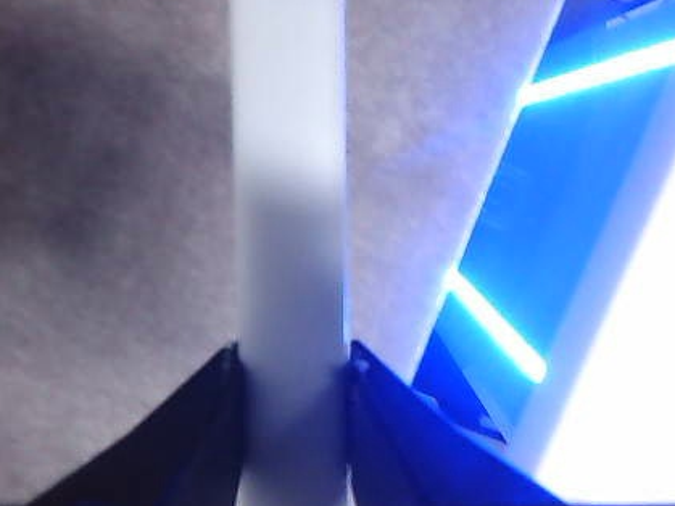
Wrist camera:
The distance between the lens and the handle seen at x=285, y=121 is 11 centimeters.
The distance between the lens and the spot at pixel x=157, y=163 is 20 centimeters.
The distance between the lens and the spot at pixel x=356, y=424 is 11 centimeters.
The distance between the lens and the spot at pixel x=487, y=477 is 9 centimeters.
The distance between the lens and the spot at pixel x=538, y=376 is 25 centimeters.
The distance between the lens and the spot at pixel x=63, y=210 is 20 centimeters.
